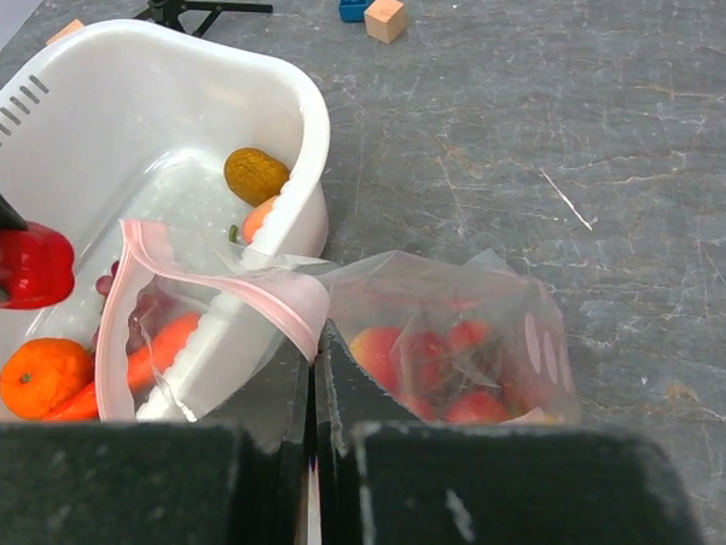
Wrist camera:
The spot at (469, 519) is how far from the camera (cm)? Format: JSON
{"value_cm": 3.1}

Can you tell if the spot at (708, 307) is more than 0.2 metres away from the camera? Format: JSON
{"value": true}

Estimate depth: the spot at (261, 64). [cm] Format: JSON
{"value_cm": 36.6}

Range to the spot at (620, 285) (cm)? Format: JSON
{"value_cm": 41.3}

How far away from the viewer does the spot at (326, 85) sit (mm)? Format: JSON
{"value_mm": 538}

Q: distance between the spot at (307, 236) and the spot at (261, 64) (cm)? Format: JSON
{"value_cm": 12.7}

